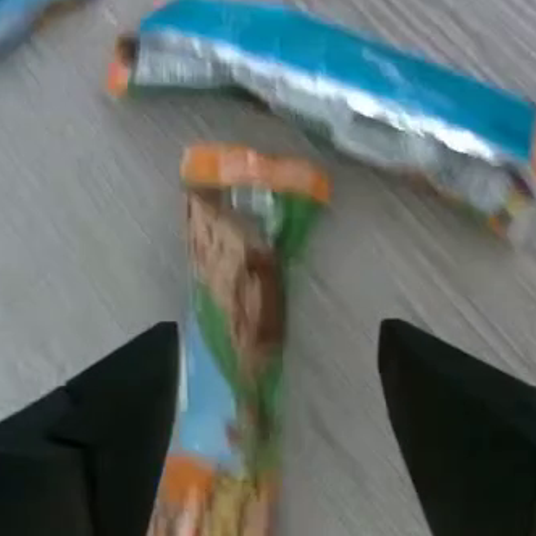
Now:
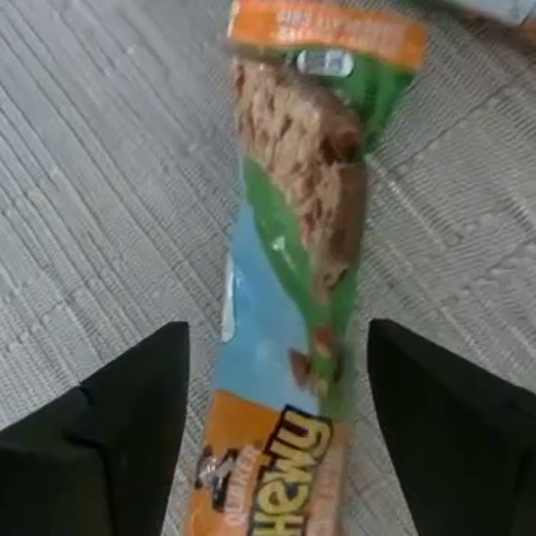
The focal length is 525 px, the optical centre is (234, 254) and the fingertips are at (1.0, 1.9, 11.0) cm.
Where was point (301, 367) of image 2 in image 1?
[232, 436]
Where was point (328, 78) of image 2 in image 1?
[255, 208]
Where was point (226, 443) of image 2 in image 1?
[176, 498]
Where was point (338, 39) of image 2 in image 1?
[264, 177]
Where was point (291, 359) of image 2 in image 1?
[226, 429]
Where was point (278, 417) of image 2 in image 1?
[218, 476]
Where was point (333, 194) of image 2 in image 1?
[256, 296]
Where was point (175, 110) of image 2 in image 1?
[144, 230]
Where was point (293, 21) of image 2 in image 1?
[231, 164]
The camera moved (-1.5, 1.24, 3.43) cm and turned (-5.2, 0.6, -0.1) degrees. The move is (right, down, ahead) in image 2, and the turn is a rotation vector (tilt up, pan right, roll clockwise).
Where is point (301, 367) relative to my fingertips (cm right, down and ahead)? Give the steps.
Same point in image 1: (232, 436)
Lens distortion: small
With the camera's turn undone = (232, 436) rotated by (5.2, -0.6, 0.1) degrees = (226, 384)
Disparity in x = 226 - 301 = -75 px
Pixels from centre = 226 - 234 = -8 px
Depth = (focal length * move right - pixels from centre * move ahead) / disparity = (525 * (-1.5) - (-8) * 3.43) / (-75) = (-787.5 - (-27.44)) / (-75) = -760.06 / (-75) = 10.1 cm
Right of the camera = (x - centre x) * depth / focal length = (301 - 234) * 10.1 / 525 = 1.3 cm
Down from the camera = (y - centre y) * depth / focal length = (367 - 254) * 10.1 / 525 = 2.2 cm
From the fingertips = (right, down, depth) - fingertips = (1.3, 2.2, 10.1) - (1.0, 1.9, 11.0) = (0.3, 0.3, -0.9) cm
Would the fingertips close on that exact spot? yes
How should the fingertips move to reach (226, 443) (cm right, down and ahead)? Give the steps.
Same point in image 1: (176, 498)
Lens distortion: small
With the camera's turn undone = (176, 498) rotated by (5.2, -0.6, 0.1) degrees = (172, 442)
Disparity in x = 172 - 226 = -54 px
Pixels from centre = 172 - 234 = -62 px
Depth = (focal length * move right - pixels from centre * move ahead) / disparity = (525 * (-1.5) - (-62) * 3.43) / (-54) = (-787.5 - (-212.66)) / (-54) = -574.84 / (-54) = 10.6 cm
Right of the camera = (x - centre x) * depth / focal length = (226 - 234) * 10.6 / 525 = -0.2 cm
Down from the camera = (y - centre y) * depth / focal length = (443 - 254) * 10.6 / 525 = 3.8 cm
From the fingertips = (right, down, depth) - fingertips = (-0.2, 3.8, 10.6) - (1.0, 1.9, 11.0) = (-1.2, 1.9, -0.4) cm
Would the fingertips close on that exact spot? maybe
